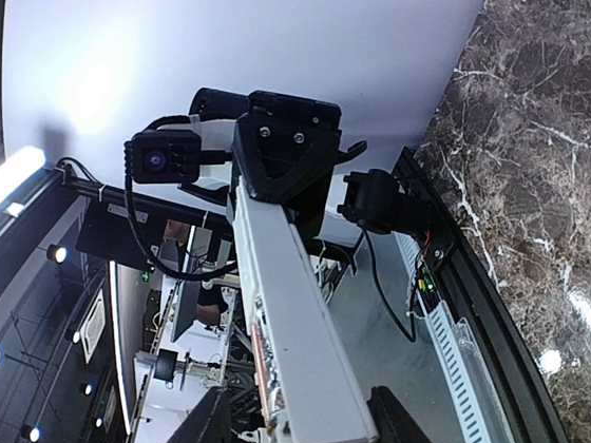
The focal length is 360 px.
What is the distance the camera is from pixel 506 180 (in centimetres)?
40.0

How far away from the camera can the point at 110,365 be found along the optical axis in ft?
16.083

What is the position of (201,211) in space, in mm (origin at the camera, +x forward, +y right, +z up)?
(810, -216, 23)

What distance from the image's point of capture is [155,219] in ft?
3.063

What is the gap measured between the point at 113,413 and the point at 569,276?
587.6 cm

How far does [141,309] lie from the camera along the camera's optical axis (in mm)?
5797

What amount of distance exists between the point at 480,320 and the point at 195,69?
2.016 feet

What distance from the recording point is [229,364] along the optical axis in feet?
11.089

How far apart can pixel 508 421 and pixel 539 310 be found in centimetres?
11.9

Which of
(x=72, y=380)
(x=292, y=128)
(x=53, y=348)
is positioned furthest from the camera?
(x=72, y=380)

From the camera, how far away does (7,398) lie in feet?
9.495

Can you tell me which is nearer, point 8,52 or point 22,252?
point 8,52

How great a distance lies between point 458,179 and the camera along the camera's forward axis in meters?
0.506

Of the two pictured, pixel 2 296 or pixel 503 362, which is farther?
pixel 2 296

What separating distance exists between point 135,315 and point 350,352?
5.768 meters

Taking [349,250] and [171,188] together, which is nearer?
[171,188]

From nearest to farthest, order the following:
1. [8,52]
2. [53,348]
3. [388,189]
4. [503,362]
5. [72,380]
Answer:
[503,362] < [388,189] < [8,52] < [53,348] < [72,380]

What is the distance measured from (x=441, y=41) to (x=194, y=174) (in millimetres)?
554

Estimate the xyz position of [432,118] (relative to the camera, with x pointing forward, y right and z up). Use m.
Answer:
(0.631, 0.257, 0.194)

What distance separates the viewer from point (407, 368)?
50.1cm

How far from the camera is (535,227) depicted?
0.335 meters

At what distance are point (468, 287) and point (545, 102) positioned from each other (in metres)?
0.252

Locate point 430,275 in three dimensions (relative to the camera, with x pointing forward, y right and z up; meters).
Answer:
(0.519, 0.204, -0.082)
